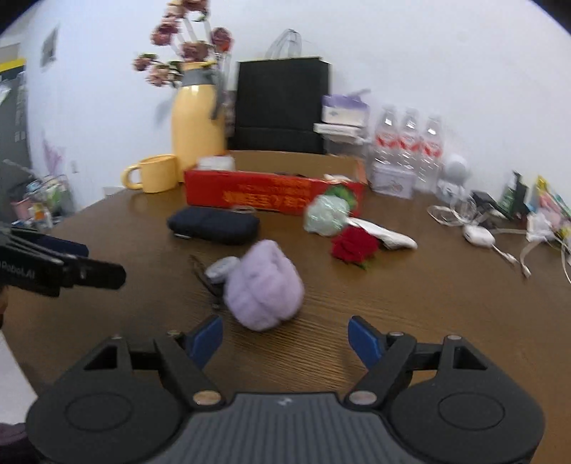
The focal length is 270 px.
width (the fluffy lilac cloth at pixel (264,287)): 6.7 centimetres
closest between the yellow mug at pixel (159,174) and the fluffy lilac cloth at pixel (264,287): the fluffy lilac cloth
